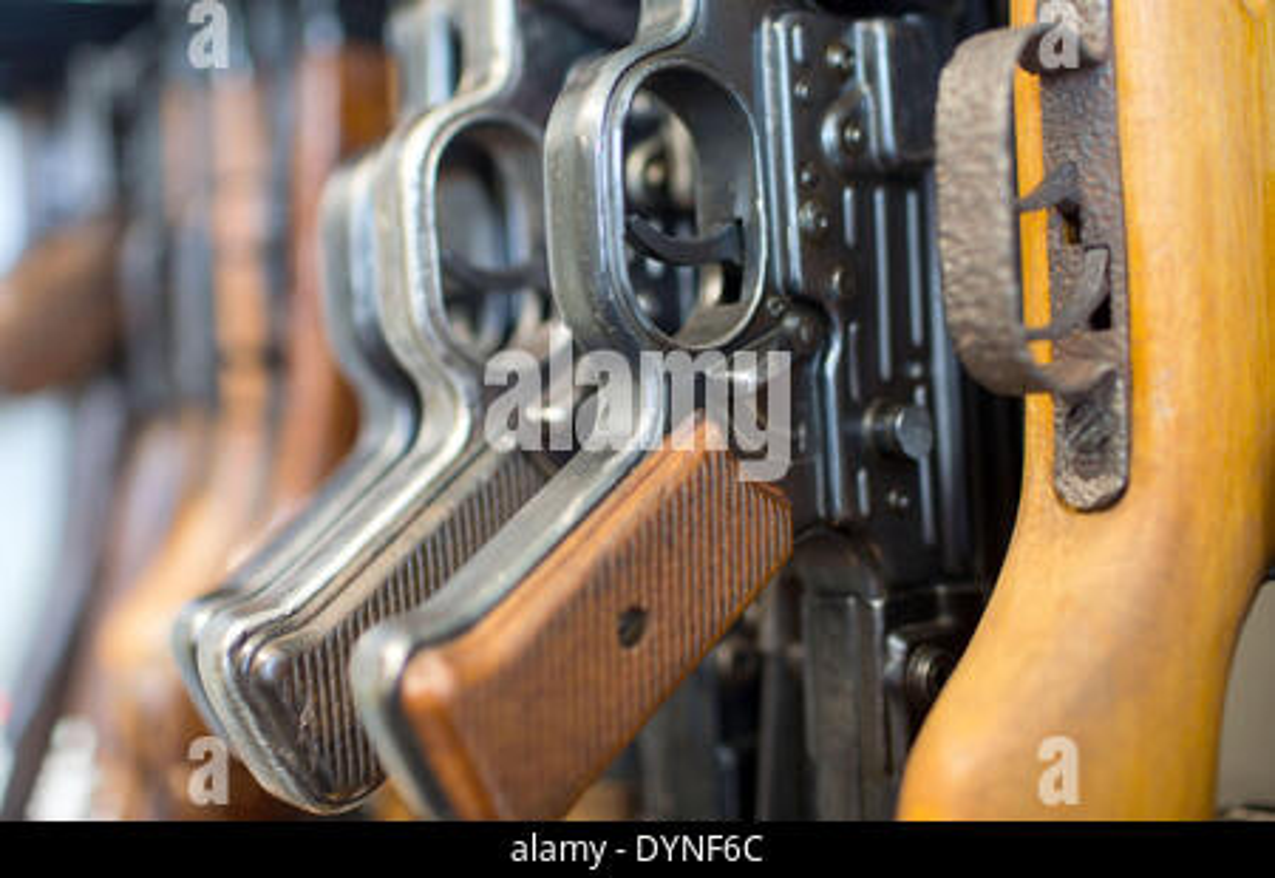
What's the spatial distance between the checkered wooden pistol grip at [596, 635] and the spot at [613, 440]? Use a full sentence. Measured in 3D, the distance from the checkered wooden pistol grip at [596, 635] to the spot at [613, 440] is 4.8 cm.
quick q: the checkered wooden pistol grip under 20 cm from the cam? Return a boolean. False
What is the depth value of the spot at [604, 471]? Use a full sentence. By my estimate, the spot at [604, 471] is 42.7 cm from the camera.
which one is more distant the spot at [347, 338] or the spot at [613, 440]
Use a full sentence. Measured from the camera, the farther of the spot at [347, 338] and the spot at [613, 440] is the spot at [347, 338].
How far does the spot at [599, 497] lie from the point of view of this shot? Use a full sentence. The estimated depth of the spot at [599, 497] from the camera is 42.1 cm.
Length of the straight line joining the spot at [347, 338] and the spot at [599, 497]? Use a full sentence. The distance separating the spot at [347, 338] and the spot at [599, 497] is roughly 13.5 cm.
